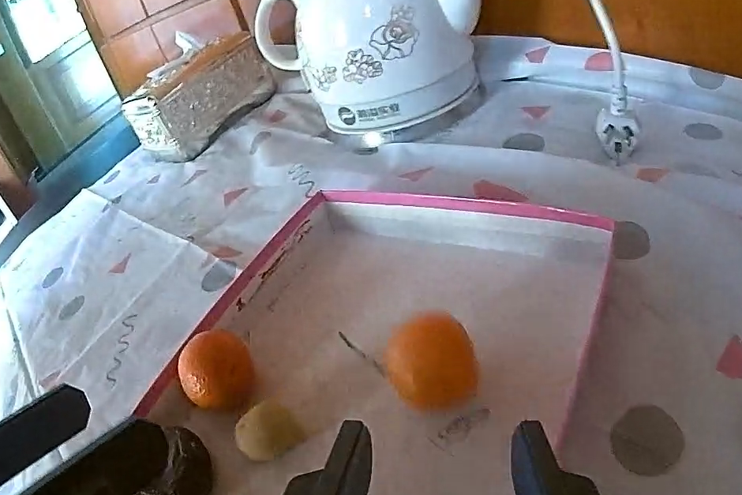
For the pink-rimmed shallow tray @ (356, 260) to end up where the orange @ (431, 364) is, the camera-frame move is 5 cm right, 5 cm down and 10 cm back.
the white ceramic kettle is the destination; in depth from the camera, the orange @ (431, 364) goes farther
In image terms, the vertical direction the white ceramic kettle must move to reach the orange @ (431, 364) is down.
